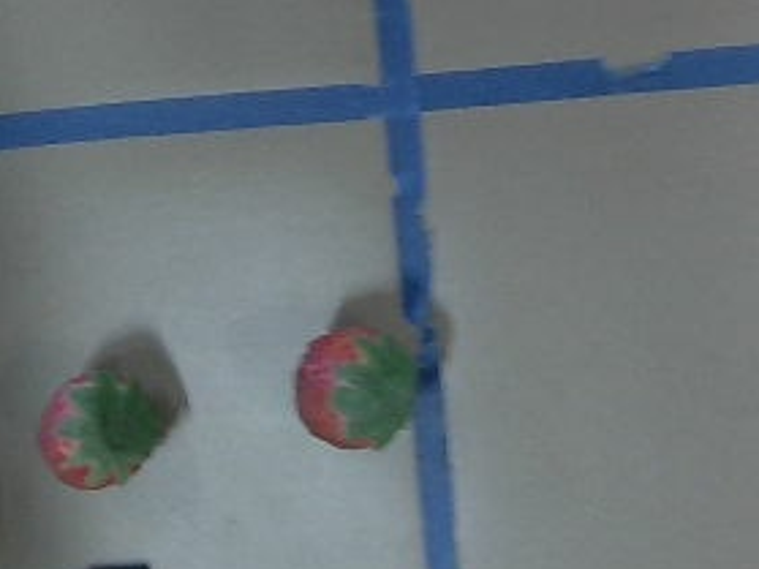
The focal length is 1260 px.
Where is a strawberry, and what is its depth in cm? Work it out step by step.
Location: (357, 371)
Edge pixels: (356, 328), (356, 447)
Size in pixels = 447 − 328 = 119 px
Actual size ≈ 3.0 cm
Depth = focal length × actual size / size in pixels = 1260 × 3.0 / 119 = 31.8 cm
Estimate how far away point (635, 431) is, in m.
0.336
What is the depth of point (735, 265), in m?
0.325
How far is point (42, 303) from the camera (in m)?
0.359
